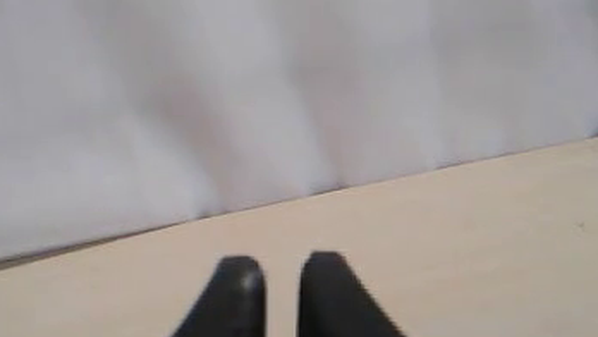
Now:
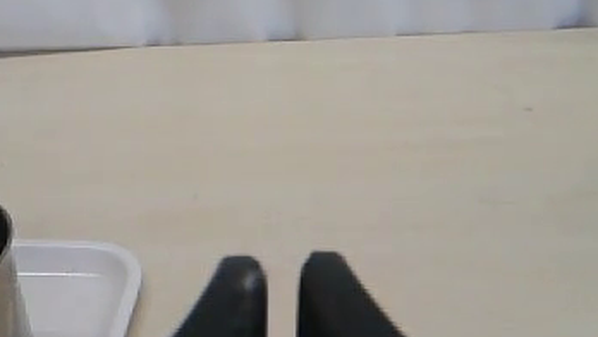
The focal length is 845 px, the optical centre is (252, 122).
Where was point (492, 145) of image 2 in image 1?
[549, 267]
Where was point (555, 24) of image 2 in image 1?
[591, 133]
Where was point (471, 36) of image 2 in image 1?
[510, 158]
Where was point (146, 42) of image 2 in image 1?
[197, 215]
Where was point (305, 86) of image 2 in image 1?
[354, 235]
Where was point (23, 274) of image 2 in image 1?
out of view
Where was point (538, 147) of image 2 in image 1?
[597, 262]
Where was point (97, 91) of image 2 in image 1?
[155, 273]
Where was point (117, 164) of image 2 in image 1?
out of view
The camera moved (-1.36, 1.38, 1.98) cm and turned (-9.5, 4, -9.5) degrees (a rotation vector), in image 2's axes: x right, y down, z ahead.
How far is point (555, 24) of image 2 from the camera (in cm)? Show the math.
Same point in image 1: (591, 133)
Lens distortion: small
Without the rotation = (591, 133) rotated by (9.5, -4, 9.5) degrees = (531, 44)
Shift in x = 531 - 555 = -24 px
Pixels from centre = 531 - 252 = 279 px
Depth = (focal length * move right - pixels from centre * move ahead) / shift = (845 * (-1.36) - 279 * 1.98) / (-24) = (-1149.2 - 552.42) / (-24) = -1701.62 / (-24) = 70.9 cm
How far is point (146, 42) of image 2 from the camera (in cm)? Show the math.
Same point in image 1: (197, 215)
Lens distortion: small
Without the rotation = (197, 215) rotated by (9.5, -4, 9.5) degrees = (135, 60)
Shift in y = 60 - 42 = 18 px
Pixels from centre = 60 - 122 = -62 px
Depth = (focal length * move down - pixels from centre * move ahead) / shift = (845 * 1.38 - (-62) * 1.98) / 18 = (1166.1 - (-122.76)) / 18 = 1288.86 / 18 = 71.6 cm
